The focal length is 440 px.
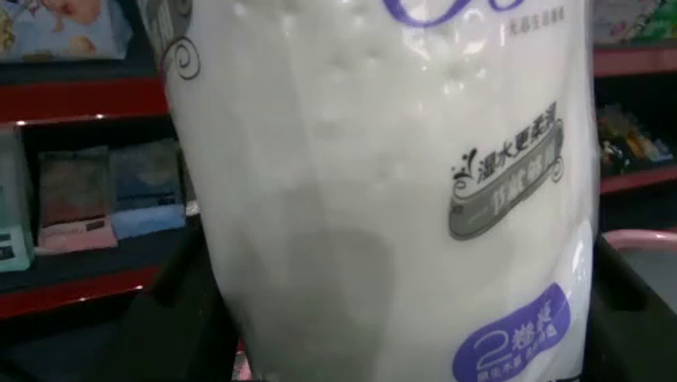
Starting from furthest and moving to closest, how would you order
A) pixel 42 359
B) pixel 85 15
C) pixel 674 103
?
pixel 674 103, pixel 42 359, pixel 85 15

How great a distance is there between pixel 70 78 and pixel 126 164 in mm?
420

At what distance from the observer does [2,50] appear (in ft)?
1.37

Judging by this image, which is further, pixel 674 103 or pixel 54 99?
pixel 674 103

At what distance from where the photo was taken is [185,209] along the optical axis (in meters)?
0.79

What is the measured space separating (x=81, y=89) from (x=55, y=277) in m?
0.44

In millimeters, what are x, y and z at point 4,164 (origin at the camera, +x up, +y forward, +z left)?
(44, 716, 538)

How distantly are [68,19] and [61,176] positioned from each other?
0.47 m

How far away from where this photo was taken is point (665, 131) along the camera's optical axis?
46.15 inches

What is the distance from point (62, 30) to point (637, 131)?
4.207 feet

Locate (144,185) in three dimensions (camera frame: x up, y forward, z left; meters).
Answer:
(0.009, 0.814, 0.355)

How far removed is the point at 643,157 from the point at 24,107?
127.2 centimetres

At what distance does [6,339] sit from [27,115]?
815 mm

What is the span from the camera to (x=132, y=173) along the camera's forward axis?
0.82 meters

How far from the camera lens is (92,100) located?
45.4 centimetres

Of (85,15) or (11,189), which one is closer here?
(85,15)

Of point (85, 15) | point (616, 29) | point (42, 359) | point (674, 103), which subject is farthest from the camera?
point (674, 103)

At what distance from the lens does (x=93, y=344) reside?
3.340 feet

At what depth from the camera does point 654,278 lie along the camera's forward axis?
1412 mm

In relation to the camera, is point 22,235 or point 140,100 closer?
point 140,100

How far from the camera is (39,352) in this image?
39.46 inches

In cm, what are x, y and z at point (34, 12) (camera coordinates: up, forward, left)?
(16.2, 40.3, 27.6)

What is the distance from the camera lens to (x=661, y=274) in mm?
1435
